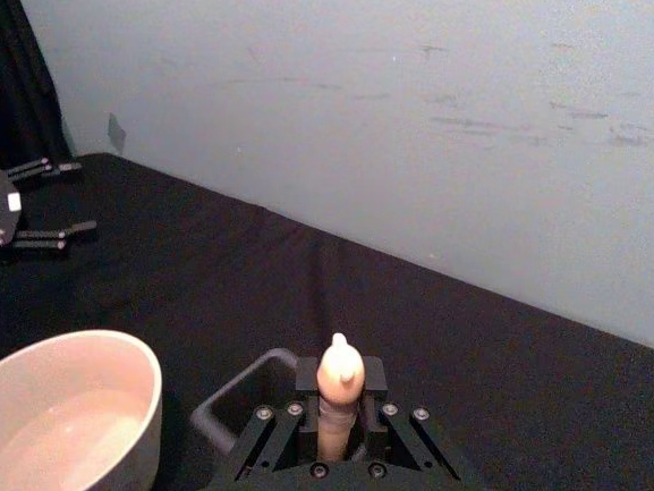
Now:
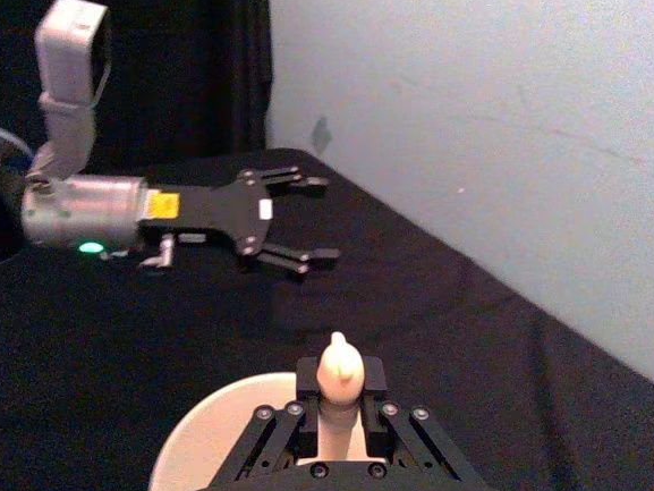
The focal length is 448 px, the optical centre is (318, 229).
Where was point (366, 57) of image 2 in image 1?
[129, 47]
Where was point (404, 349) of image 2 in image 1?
[199, 295]
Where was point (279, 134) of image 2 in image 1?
[79, 142]
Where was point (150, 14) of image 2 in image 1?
out of view
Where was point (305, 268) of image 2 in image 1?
[62, 243]
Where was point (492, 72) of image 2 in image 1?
[227, 38]
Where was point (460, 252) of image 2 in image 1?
[255, 205]
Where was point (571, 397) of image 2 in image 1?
[339, 289]
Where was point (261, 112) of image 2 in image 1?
[55, 126]
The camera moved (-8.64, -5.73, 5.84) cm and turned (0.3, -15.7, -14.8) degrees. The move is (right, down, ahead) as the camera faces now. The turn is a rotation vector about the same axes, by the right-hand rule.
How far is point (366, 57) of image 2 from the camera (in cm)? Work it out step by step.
Match in image 1: (129, 47)
Lens distortion: small
Without the rotation = (129, 47) rotated by (-0.3, 15.7, 14.8) degrees = (308, 36)
Shift in x = 308 - 366 = -58 px
Pixels from centre = 308 - 318 = -10 px
Depth = (focal length * move right - pixels from centre * move ahead) / shift = (448 * (-8.64) - (-10) * 5.84) / (-58) = (-3870.72 - (-58.4)) / (-58) = -3812.32 / (-58) = 65.7 cm
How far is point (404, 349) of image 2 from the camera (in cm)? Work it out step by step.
Match in image 1: (199, 295)
Lens distortion: small
Without the rotation = (199, 295) rotated by (-0.3, 15.7, 14.8) degrees = (311, 279)
Shift in x = 311 - 404 = -93 px
Pixels from centre = 311 - 318 = -7 px
Depth = (focal length * move right - pixels from centre * move ahead) / shift = (448 * (-8.64) - (-7) * 5.84) / (-93) = (-3870.72 - (-40.88)) / (-93) = -3829.84 / (-93) = 41.2 cm
